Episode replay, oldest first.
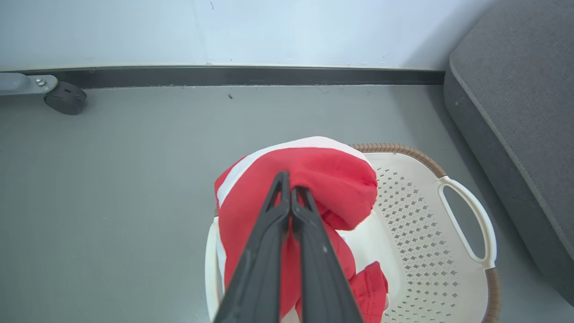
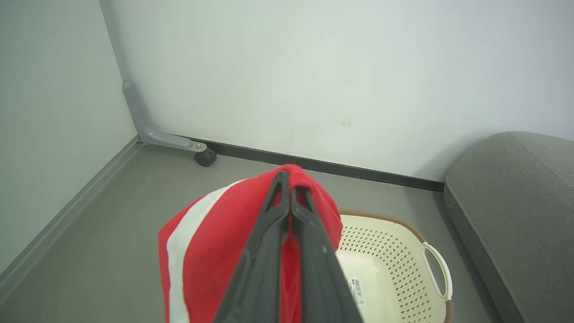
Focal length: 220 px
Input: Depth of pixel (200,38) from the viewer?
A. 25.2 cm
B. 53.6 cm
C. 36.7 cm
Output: B. 53.6 cm
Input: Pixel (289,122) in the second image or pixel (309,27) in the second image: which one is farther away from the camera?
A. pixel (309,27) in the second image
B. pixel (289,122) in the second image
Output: B. pixel (289,122) in the second image
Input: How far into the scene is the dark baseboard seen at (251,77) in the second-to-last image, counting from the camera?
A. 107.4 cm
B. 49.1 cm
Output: B. 49.1 cm
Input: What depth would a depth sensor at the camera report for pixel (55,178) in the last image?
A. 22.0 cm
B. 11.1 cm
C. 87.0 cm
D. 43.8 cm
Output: D. 43.8 cm
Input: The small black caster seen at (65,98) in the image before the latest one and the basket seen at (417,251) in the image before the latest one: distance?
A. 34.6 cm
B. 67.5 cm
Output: B. 67.5 cm
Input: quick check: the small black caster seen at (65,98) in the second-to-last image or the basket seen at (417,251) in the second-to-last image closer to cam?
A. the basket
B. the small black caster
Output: A. the basket
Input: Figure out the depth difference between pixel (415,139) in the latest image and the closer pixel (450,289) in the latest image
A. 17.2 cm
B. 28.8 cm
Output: B. 28.8 cm
